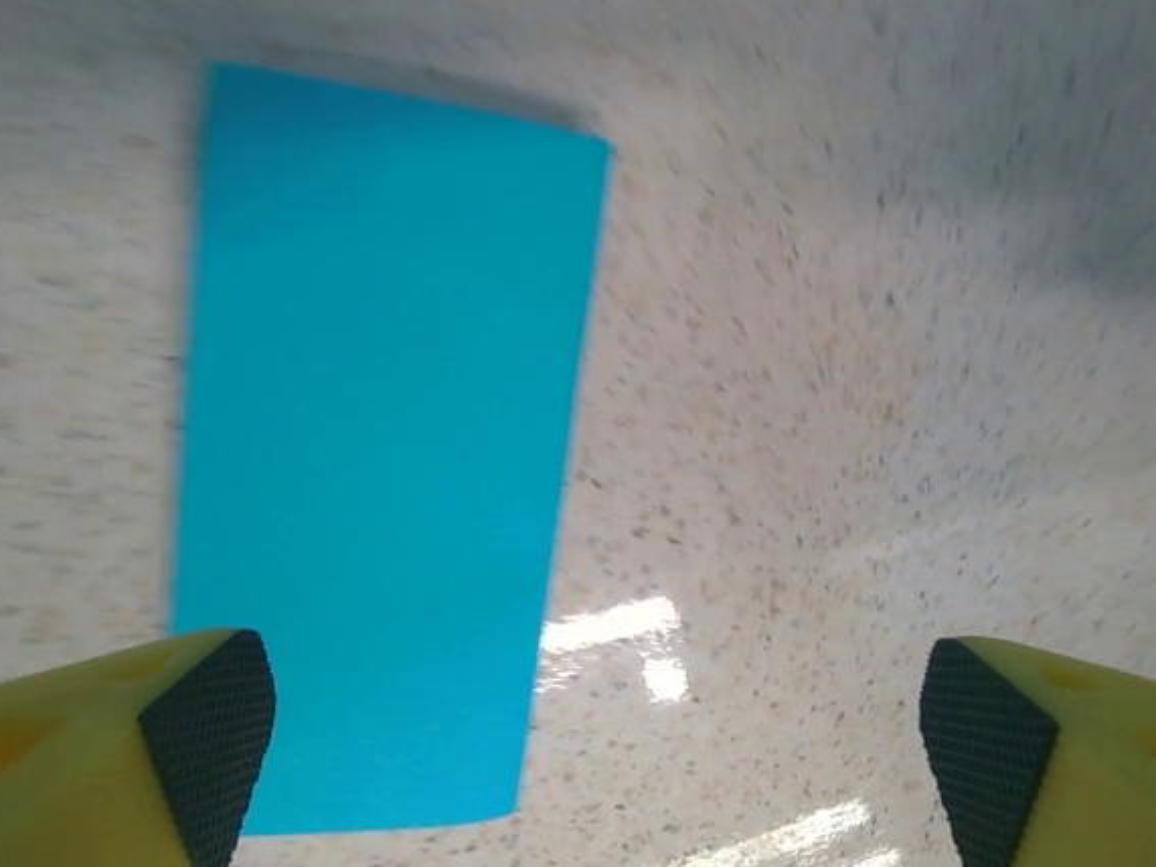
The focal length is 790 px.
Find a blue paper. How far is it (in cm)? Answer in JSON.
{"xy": [397, 244], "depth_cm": 19.5}
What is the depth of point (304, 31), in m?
0.187
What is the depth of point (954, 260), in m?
0.262
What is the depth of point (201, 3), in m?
0.180
